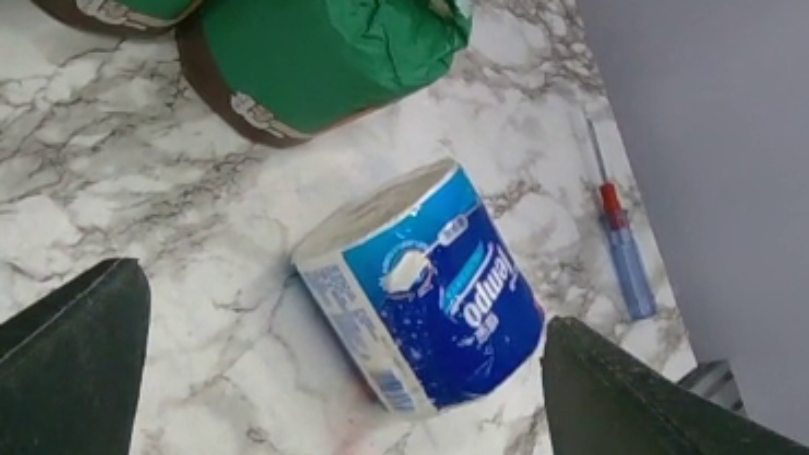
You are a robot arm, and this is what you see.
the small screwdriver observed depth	0.737 metres
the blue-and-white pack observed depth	0.442 metres
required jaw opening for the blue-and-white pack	0.103 metres
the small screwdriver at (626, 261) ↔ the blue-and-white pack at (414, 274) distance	0.355 metres
